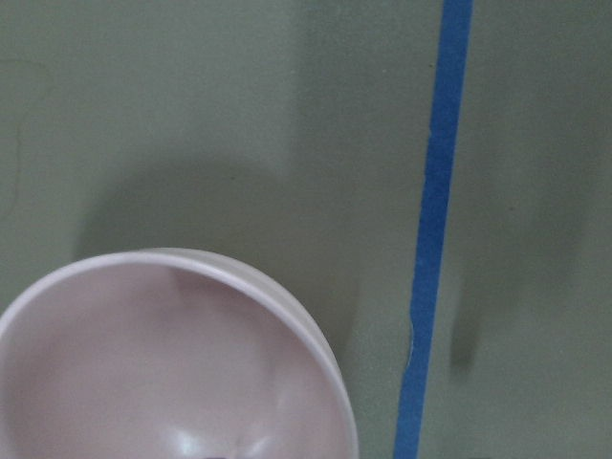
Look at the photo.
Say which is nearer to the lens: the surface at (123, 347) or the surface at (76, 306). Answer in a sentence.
The nearer one is the surface at (76, 306).
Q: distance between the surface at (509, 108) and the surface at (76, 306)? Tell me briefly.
Roughly 16.8cm.
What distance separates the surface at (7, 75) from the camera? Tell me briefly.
17.7cm.
